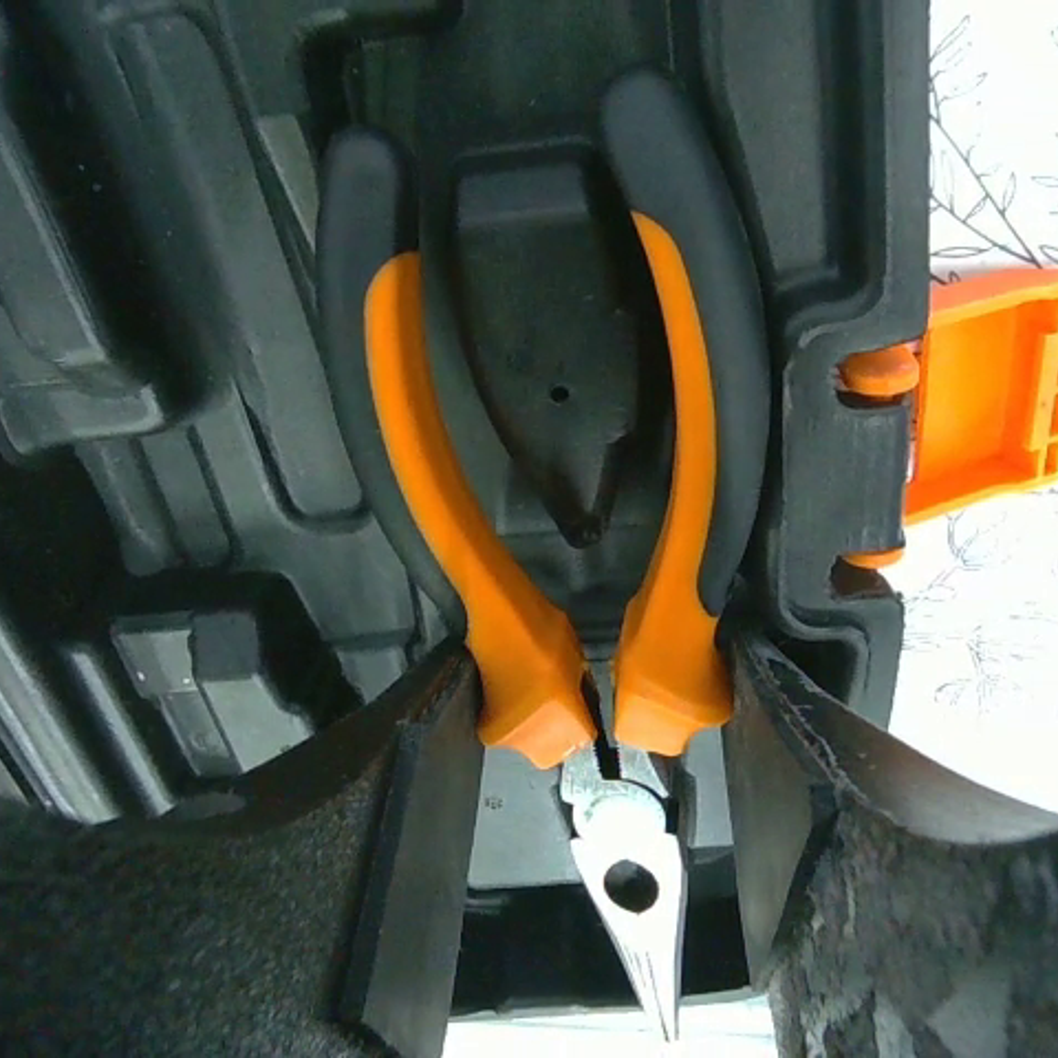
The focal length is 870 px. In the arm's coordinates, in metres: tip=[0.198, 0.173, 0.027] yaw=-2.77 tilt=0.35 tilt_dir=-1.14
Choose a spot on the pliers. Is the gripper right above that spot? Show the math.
Pliers: at (545, 699)
Where the gripper would land: (605, 646)
Gap right in the picture ≈ -0.008 m
Gap up in the picture ≈ 0.007 m (as if seen from straight overhead; perspective puts the point's pixel below the landing spot)
Picture right, in the arm's axes = (cos(yaw), sin(yaw)) = (cos(-2.77), sin(-2.77)) = (-0.932, -0.363)
Picture up, in the arm's axes = (-sin(yaw), cos(yaw)) = (0.363, -0.932)
Move = gap right * picture right + gap up * picture up = -0.008 * (-0.932, -0.363) + 0.007 * (0.363, -0.932) = (0.010, -0.004) m
Target = tip + move = (0.198, 0.173) + (0.010, -0.004) = (0.208, 0.169) m
Distance to move = sqrt(0.010^2 + (-0.004)^2) = 0.011 m
Lined up (within 0.02 m)? 0.011 < 0.02, so yes
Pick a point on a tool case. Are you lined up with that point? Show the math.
Tool case: at (153, 585)
Where the gripper would land: (605, 646)
Gap right in the picture ≈ -0.084 m
Gap up in the picture ≈ 0.005 m
Picture right, in the arm's axes = (cos(yaw), sin(yaw)) = (cos(-2.77), sin(-2.77)) = (-0.932, -0.363)
Picture up, in the arm's axes = (-sin(yaw), cos(yaw)) = (0.363, -0.932)
Move = gap right * picture right + gap up * picture up = -0.084 * (-0.932, -0.363) + 0.005 * (0.363, -0.932) = (0.080, 0.026) m
Target = tip + move = (0.198, 0.173) + (0.080, 0.026) = (0.278, 0.199) m
Distance to move = sqrt(0.080^2 + 0.026^2) = 0.084 m
Lined up (within 0.02 m)? 0.084 >= 0.02, so no
